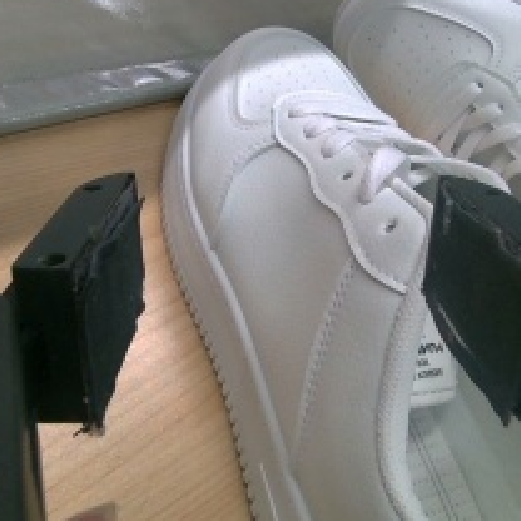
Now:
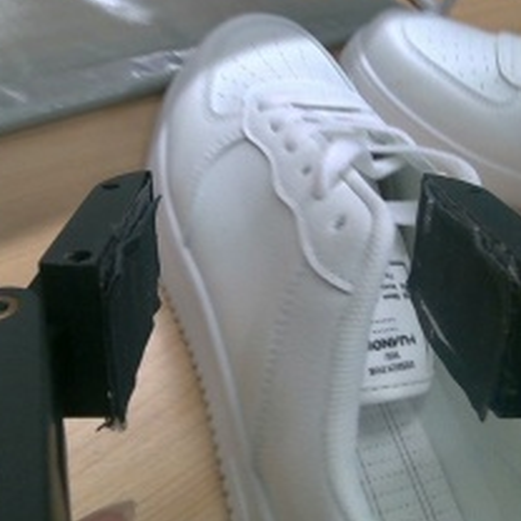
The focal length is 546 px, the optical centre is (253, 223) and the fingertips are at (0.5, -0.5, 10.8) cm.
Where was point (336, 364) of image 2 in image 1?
[391, 364]
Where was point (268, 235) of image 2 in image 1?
[309, 238]
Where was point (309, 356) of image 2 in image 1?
[359, 357]
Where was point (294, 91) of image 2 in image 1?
[322, 102]
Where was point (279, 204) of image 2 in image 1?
[320, 207]
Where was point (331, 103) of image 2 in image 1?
[359, 115]
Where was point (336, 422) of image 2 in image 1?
[391, 422]
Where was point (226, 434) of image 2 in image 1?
[255, 439]
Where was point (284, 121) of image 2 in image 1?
[318, 129]
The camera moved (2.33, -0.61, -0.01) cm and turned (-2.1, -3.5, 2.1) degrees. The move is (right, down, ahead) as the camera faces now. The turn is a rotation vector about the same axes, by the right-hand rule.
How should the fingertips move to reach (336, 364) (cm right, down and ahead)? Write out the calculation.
Same point in image 1: (391, 364)
Lens distortion: small
Without the rotation = (391, 364) rotated by (2.1, 3.5, -2.1) degrees = (431, 339)
Parallax in x = 431 - 336 = 95 px
Pixels from centre = 431 - 253 = 178 px
Depth = (focal length * move right - pixels from centre * move ahead) / parallax = (546 * 2.33 - 178 * (-0.01)) / 95 = (1272.18 - (-1.78)) / 95 = 1273.96 / 95 = 13.4 cm
Right of the camera = (x - centre x) * depth / focal length = (336 - 253) * 13.4 / 546 = 2.0 cm
Down from the camera = (y - centre y) * depth / focal length = (364 - 223) * 13.4 / 546 = 3.5 cm
Offset = (right, down, depth) - fingertips = (2.0, 3.5, 13.4) - (0.5, -0.5, 10.8) = (1.5, 4.0, 2.6) cm
Between the fingers? no
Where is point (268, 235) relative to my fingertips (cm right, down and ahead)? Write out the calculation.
Same point in image 1: (309, 238)
Lens distortion: small
Without the rotation = (309, 238) rotated by (2.1, 3.5, -2.1) degrees = (343, 215)
Parallax in x = 343 - 268 = 75 px
Pixels from centre = 343 - 253 = 90 px
Depth = (focal length * move right - pixels from centre * move ahead) / parallax = (546 * 2.33 - 90 * (-0.01)) / 75 = (1272.18 - (-0.9)) / 75 = 1273.08 / 75 = 17.0 cm
Right of the camera = (x - centre x) * depth / focal length = (268 - 253) * 17.0 / 546 = 0.5 cm
Down from the camera = (y - centre y) * depth / focal length = (235 - 223) * 17.0 / 546 = 0.4 cm
Offset = (right, down, depth) - fingertips = (0.5, 0.4, 17.0) - (0.5, -0.5, 10.8) = (0.0, 0.9, 6.2) cm
Between the fingers? no
